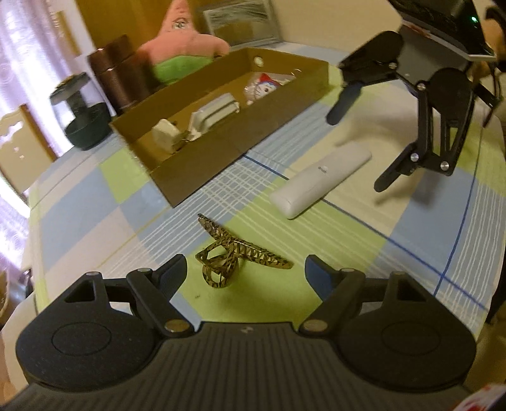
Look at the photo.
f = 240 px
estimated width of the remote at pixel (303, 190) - 4 cm
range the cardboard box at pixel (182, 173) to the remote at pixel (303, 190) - 14 cm
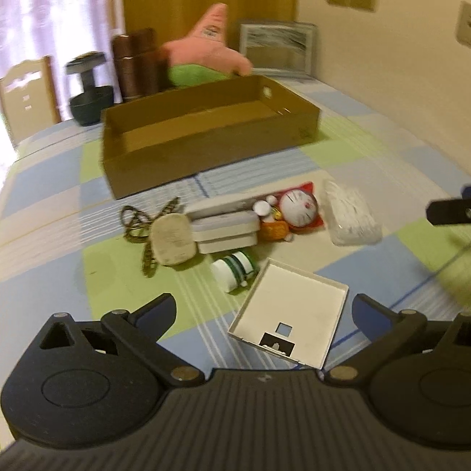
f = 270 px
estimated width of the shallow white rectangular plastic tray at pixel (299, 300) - 9 cm
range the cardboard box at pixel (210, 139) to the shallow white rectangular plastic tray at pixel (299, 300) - 24 cm
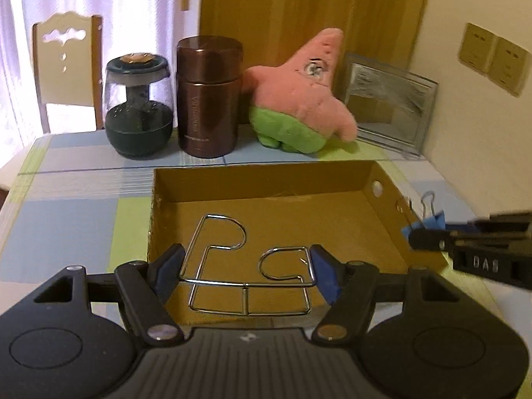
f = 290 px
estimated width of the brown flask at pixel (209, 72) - 10 cm
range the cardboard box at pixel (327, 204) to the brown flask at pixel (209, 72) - 27 cm
